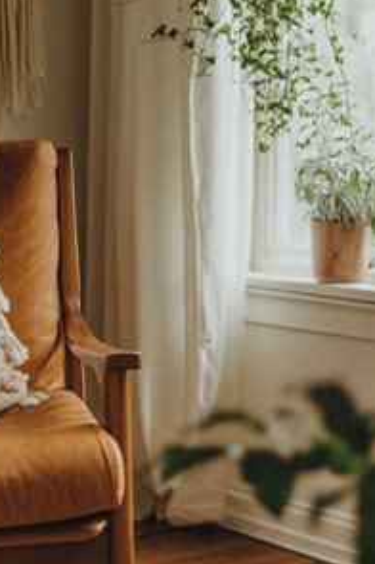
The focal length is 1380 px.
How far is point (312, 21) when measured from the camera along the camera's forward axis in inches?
136

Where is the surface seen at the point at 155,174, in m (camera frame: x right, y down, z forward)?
(-0.08, -0.27, 3.47)

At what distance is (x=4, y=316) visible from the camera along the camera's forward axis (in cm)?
299

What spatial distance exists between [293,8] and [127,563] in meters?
1.36

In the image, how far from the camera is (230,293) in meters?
3.47

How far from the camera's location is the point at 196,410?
11.3 feet

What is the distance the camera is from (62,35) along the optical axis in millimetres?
3805

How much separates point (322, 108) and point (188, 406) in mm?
817

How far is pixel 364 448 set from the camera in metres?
0.81

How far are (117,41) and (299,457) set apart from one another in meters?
2.89

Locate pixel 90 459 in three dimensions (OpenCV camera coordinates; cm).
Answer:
(-17, 31, 241)

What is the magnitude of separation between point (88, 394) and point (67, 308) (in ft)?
2.92

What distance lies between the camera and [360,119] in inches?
133

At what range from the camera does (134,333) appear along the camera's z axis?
3.55 m

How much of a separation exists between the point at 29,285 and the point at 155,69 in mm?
745

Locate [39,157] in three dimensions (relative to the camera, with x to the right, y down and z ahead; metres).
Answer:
(-0.34, -0.29, 3.16)

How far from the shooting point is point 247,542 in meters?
3.45

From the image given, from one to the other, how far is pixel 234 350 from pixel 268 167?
0.48 meters
